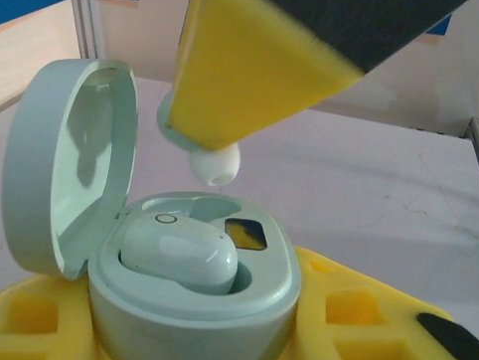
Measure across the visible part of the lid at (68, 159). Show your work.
Real size ≈ 3.5 cm
Endpoints: (52, 274), (84, 59)
Size in the image = sqrt((84 - 52)^2 + (274 - 59)^2) = 217 px
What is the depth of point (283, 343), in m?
0.06
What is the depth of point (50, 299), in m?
0.07
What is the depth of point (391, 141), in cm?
56.7
